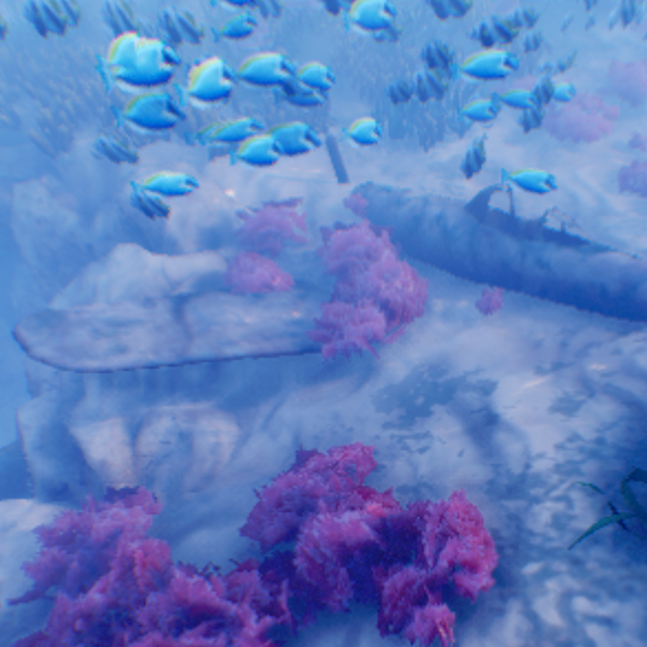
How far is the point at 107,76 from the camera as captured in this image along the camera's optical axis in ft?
25.4

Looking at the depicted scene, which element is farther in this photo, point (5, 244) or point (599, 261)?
point (5, 244)

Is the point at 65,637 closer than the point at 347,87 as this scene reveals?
Yes

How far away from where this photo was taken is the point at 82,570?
24.9 feet

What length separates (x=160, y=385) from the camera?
10696 millimetres

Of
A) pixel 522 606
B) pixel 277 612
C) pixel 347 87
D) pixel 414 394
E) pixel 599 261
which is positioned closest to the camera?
pixel 522 606

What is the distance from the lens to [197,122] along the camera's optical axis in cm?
1507

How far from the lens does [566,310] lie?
31.5 ft

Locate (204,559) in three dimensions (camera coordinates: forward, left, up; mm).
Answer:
(7283, 1229, -2489)

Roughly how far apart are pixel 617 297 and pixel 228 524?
18.6 feet

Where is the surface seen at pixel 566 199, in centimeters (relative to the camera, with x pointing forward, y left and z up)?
(1356, -466, 227)

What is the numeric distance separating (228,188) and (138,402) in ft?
16.9

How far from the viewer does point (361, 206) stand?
1340 cm

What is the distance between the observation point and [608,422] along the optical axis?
6636mm

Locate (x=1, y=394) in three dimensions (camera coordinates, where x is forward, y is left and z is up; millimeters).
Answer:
(17705, 7382, -1839)

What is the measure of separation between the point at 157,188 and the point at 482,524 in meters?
4.76

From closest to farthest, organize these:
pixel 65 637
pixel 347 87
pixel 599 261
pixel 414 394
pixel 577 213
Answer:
1. pixel 65 637
2. pixel 414 394
3. pixel 599 261
4. pixel 577 213
5. pixel 347 87

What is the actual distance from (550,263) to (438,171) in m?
5.43

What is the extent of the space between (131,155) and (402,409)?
588cm

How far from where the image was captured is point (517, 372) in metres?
8.22

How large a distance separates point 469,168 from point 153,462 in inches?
236

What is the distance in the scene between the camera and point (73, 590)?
7.41 m
